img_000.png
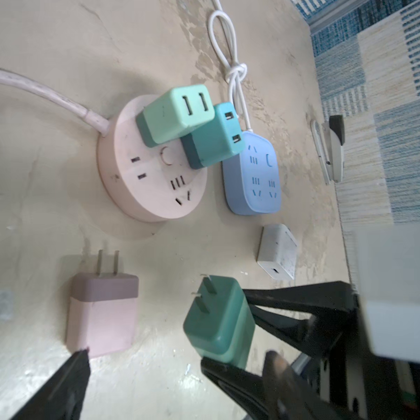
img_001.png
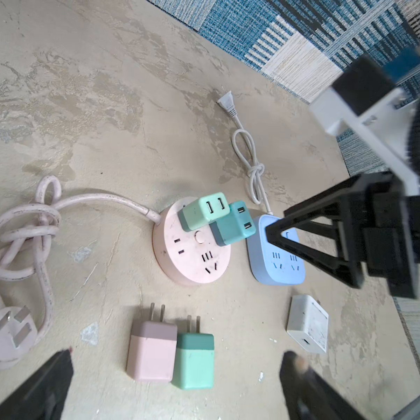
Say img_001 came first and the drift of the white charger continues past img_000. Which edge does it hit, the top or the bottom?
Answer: the top
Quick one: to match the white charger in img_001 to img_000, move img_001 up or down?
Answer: up
